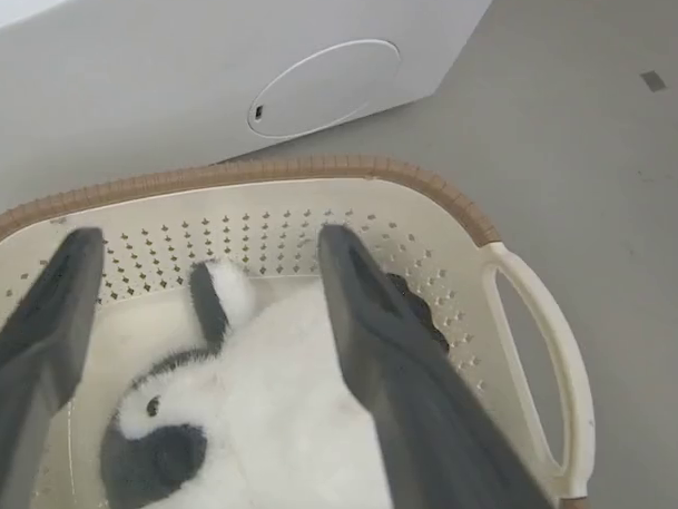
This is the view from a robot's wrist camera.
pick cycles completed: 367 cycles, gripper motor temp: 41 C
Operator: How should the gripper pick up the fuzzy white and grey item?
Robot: Close gently around its soft body and lift slowly so it doesn't snag on the rim.
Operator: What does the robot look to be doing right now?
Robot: It seems to be picking a stuffed animal out of a basket or placing it in.
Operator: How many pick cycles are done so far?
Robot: 367 pick cycles have been completed.
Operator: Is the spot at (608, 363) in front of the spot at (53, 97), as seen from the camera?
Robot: no
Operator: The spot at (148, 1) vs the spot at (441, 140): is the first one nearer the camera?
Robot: yes
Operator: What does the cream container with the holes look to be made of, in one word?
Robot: Plastic
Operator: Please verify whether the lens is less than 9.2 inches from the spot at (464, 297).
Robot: no
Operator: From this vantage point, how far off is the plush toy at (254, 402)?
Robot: 11.4 inches
